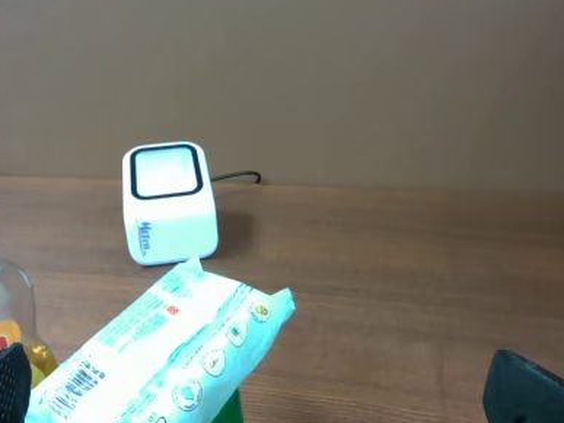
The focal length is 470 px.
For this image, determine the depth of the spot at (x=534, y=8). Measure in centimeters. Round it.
The depth is 50 centimeters.

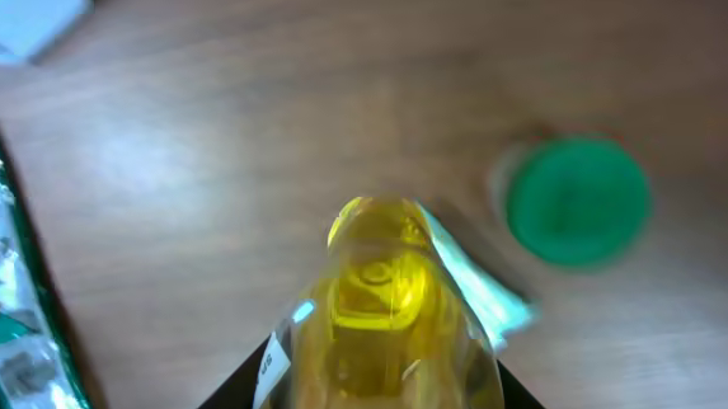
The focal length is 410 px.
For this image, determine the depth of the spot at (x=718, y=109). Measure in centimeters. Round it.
The depth is 26 centimeters.

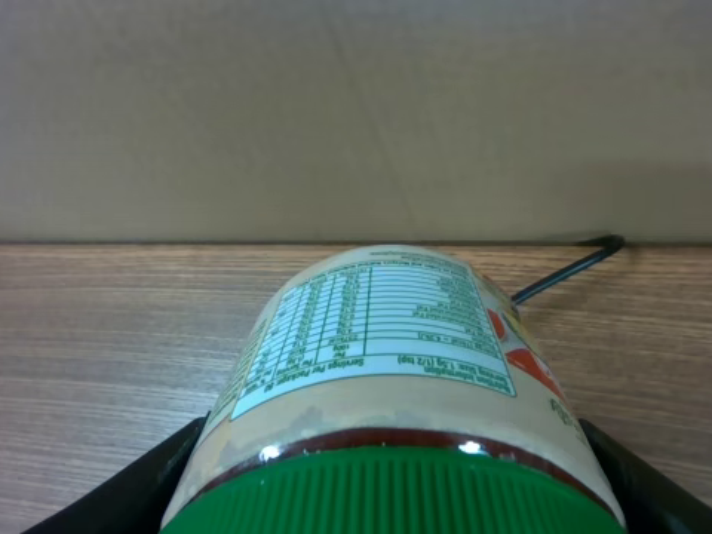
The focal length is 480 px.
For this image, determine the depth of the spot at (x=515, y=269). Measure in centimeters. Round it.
The depth is 26 centimeters.

